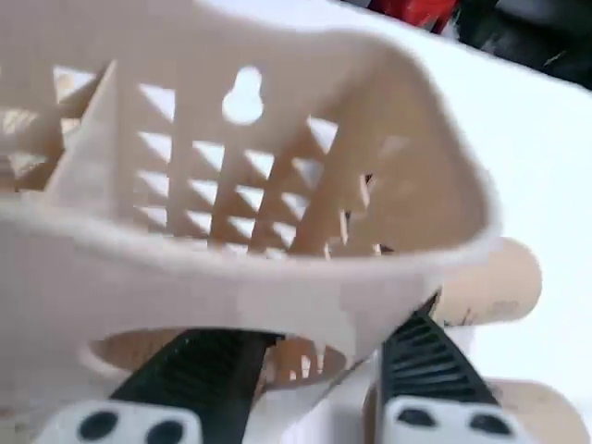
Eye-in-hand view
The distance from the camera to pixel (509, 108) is 39.0 cm.
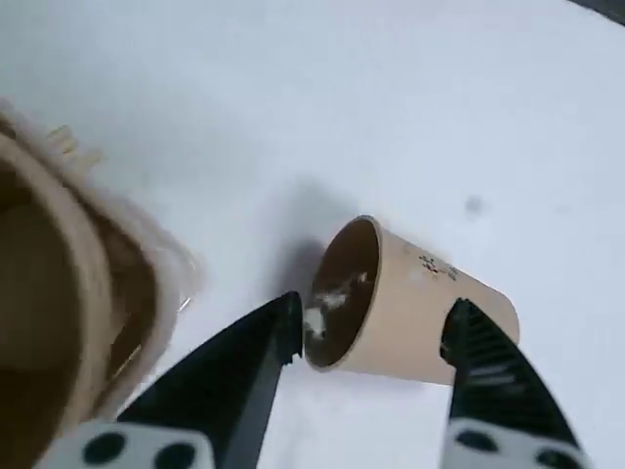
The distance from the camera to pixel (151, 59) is 23.1 cm.
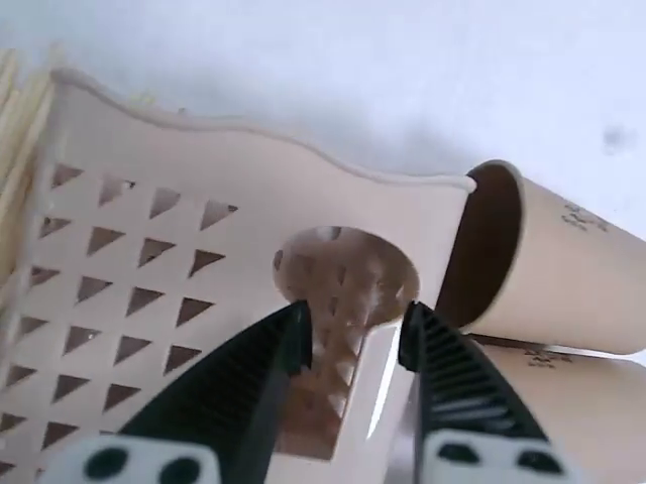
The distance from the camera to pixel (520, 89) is 22.9 cm.
